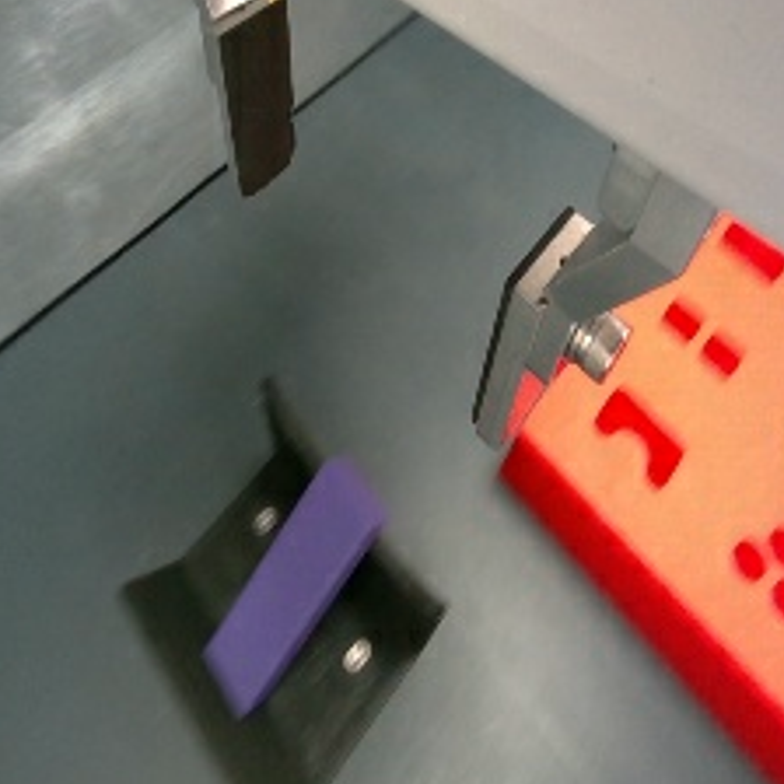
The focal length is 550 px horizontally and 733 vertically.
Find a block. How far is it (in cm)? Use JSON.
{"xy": [337, 519], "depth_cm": 24.5}
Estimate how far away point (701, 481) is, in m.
0.28
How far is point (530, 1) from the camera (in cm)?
7.4
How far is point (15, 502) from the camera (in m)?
0.33
